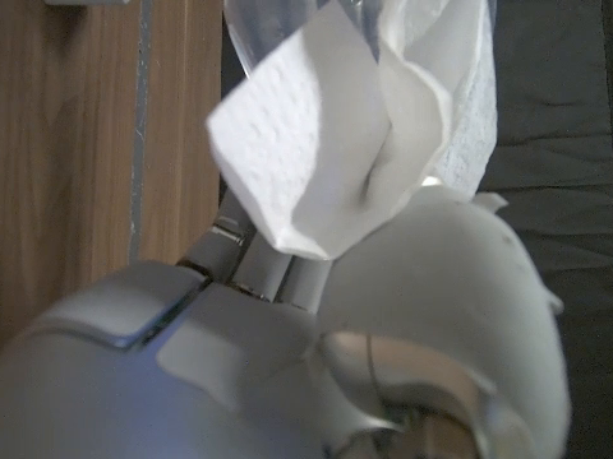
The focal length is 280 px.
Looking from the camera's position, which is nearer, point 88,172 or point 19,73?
point 19,73

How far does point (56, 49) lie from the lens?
0.21 meters

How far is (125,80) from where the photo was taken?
286mm

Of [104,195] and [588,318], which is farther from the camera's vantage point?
[588,318]

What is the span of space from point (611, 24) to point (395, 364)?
36.95 inches

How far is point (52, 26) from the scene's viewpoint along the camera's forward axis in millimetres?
207

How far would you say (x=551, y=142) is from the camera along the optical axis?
0.57 meters

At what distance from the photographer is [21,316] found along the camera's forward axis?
0.17 metres

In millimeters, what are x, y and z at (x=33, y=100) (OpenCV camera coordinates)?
(-172, -76, 189)

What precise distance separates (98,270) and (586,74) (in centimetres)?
90.3

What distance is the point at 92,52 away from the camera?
0.801 ft

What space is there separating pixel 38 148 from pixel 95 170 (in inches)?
1.90

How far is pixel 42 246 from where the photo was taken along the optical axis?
188mm

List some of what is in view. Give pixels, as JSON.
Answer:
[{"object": "clear cup", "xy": [284, 31]}, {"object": "tissue", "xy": [368, 128]}]

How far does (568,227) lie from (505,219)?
0.442 ft

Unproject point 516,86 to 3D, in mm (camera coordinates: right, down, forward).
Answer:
(438, -275, 583)

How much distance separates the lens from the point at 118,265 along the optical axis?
25.9 cm

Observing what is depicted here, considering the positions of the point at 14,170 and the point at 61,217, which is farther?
the point at 61,217
